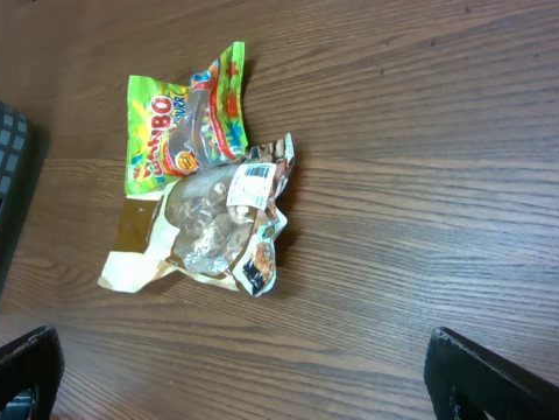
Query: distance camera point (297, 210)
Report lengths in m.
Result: 0.360 m from the camera.
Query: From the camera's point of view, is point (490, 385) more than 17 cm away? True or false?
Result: false
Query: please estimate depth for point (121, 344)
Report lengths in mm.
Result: Point (121, 344) sits about 425 mm away.
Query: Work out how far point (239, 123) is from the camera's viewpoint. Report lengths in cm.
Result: Close to 39.8 cm.
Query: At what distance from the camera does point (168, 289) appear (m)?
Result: Its depth is about 0.411 m.
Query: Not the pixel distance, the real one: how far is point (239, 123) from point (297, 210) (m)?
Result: It's about 0.116 m.
